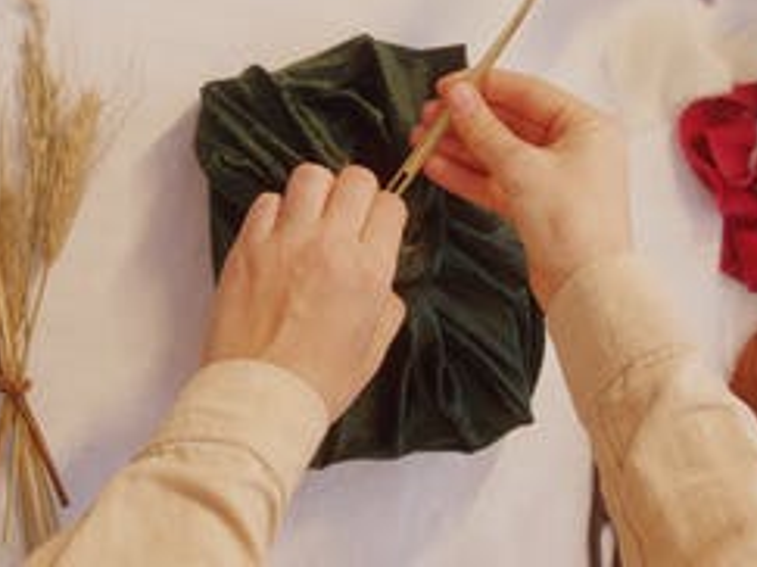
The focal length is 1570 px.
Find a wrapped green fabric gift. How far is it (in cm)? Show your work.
Location: (437, 257)
Opposite edges: (288, 66), (496, 437)
Apparent span = √((496 - 288)² + (437 - 66)²) = 425 px
True span ≈ 22.1 cm
Distance from the camera = focal length × true span / apparent span = 1570 × 22.1 / 425 = 81.6 cm
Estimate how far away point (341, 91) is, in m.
0.817
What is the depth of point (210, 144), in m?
0.804
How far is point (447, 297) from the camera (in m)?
0.822
